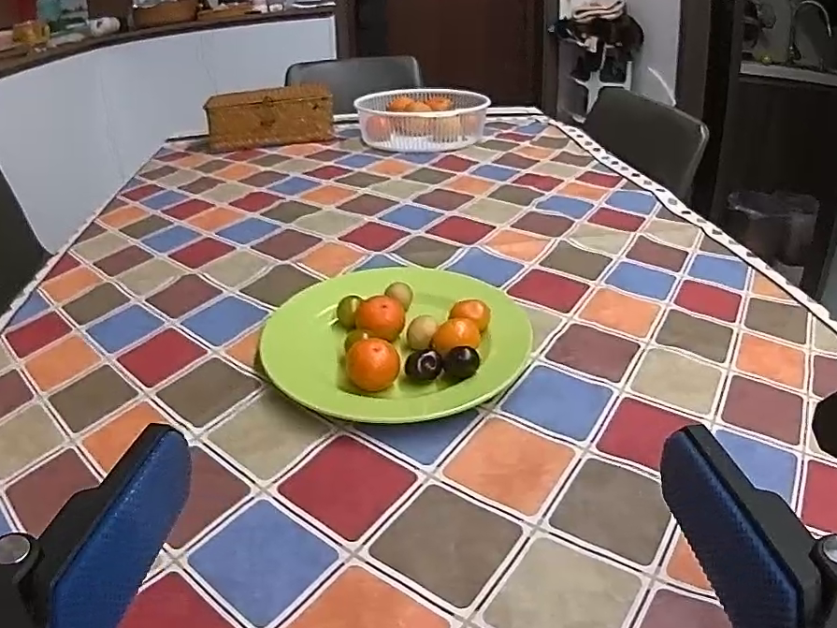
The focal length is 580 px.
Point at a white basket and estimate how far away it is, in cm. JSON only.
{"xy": [387, 129], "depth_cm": 102.9}
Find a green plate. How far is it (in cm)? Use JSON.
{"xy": [304, 337], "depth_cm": 48.4}
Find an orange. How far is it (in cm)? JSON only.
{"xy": [372, 362], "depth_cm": 41.4}
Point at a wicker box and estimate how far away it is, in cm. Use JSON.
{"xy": [289, 112], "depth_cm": 109.1}
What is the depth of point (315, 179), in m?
0.901
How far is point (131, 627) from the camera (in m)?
0.239
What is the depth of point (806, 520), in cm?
28.9
